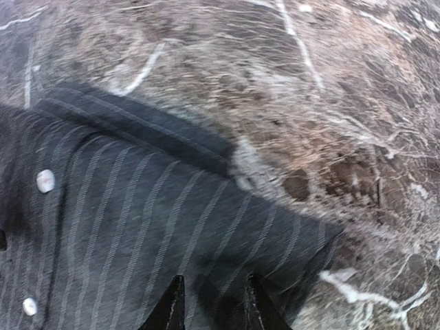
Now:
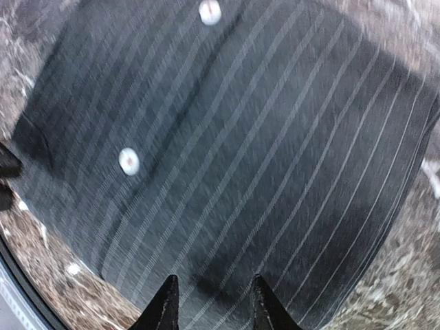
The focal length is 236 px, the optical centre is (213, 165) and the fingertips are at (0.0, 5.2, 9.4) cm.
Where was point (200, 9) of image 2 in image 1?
[38, 182]
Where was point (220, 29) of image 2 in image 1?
[57, 193]
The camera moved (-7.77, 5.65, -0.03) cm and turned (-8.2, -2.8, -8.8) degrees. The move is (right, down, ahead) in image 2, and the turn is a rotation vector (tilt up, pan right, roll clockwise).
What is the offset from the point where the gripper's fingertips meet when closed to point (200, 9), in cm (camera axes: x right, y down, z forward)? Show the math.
Same point in image 1: (38, 182)
Lens distortion: too large to triangulate
Depth by eye ≈ 10.4 cm
Right of the camera ≈ -0.7 cm
Down from the camera ≈ -8.1 cm
From the fingertips = (right, down, depth) - fingertips = (-0.7, -8.1, 10.4) - (0.0, 5.2, 9.4) = (-0.7, -13.3, 1.0) cm
Between the fingers? no
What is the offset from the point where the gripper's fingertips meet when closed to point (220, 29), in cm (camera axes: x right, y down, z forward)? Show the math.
Same point in image 1: (57, 193)
Lens distortion: too large to triangulate
Depth by eye ≈ 10.4 cm
Right of the camera ≈ 0.3 cm
Down from the camera ≈ -6.8 cm
From the fingertips = (right, down, depth) - fingertips = (0.3, -6.8, 10.4) - (0.0, 5.2, 9.4) = (0.3, -12.0, 1.0) cm
Between the fingers? no
